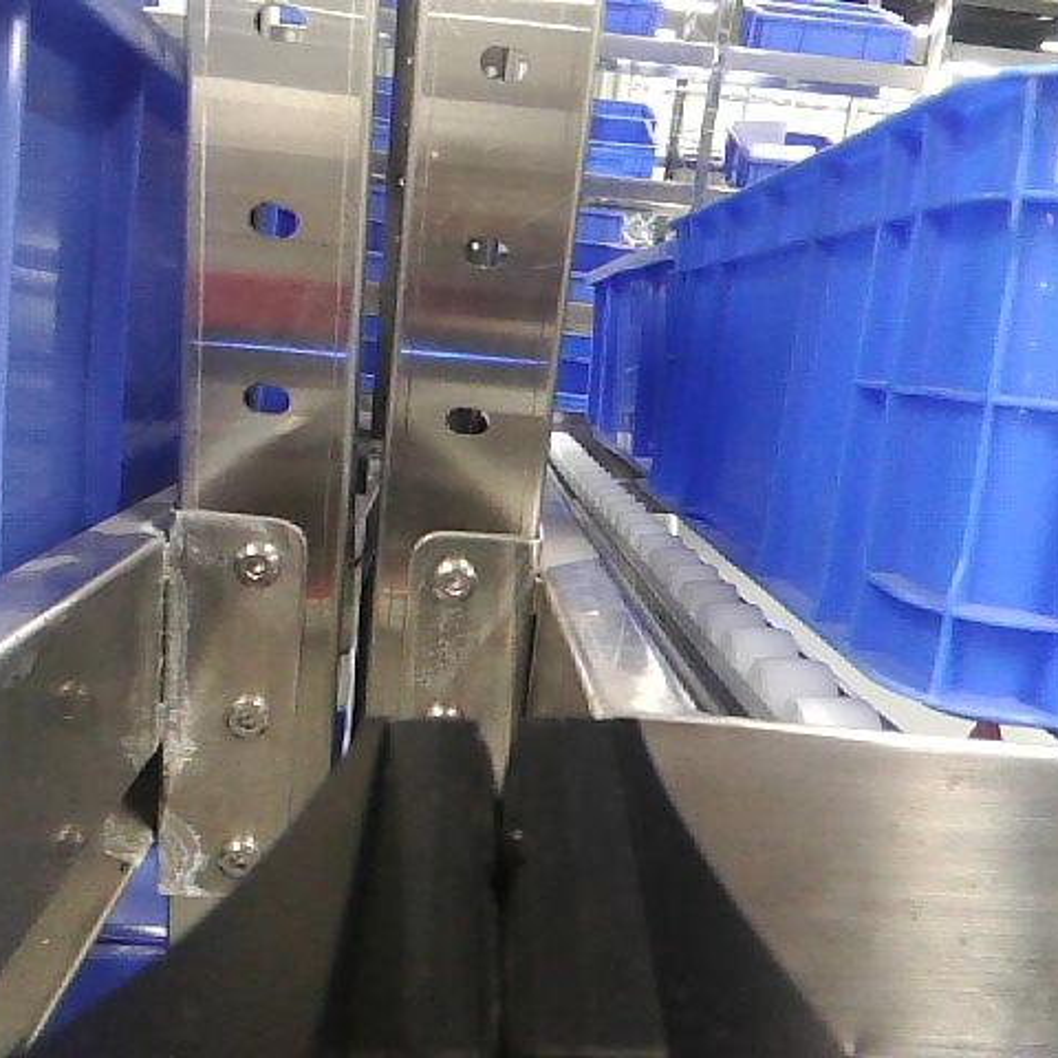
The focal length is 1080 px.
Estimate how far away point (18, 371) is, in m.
0.283
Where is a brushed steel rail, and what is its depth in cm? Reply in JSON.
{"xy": [858, 884], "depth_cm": 21.0}
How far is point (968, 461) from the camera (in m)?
0.272
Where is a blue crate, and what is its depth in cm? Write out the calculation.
Location: (946, 375)
Edges: (900, 113), (900, 691)
Apparent span = 691 - 113 = 578 px
Real span ≈ 15.8 cm
Depth = focal length * real span / apparent span = 1080 * 15.8 / 578 = 29.5 cm
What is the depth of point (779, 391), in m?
0.392
